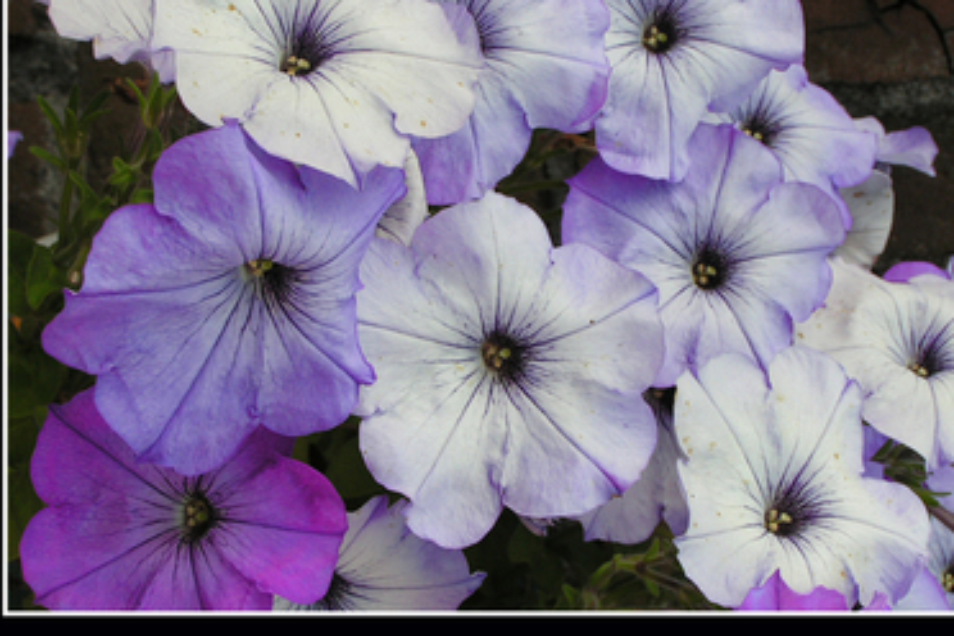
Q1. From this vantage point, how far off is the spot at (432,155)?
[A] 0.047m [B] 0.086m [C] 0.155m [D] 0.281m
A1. [D]

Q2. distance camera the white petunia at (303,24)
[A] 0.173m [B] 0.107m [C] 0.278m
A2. [C]

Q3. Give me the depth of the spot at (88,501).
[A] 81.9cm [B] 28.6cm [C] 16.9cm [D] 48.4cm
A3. [B]

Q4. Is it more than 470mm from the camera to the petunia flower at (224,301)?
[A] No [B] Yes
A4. [A]

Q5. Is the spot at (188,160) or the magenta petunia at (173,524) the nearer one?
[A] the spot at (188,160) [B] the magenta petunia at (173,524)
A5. [A]

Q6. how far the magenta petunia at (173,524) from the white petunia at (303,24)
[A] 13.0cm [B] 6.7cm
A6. [A]

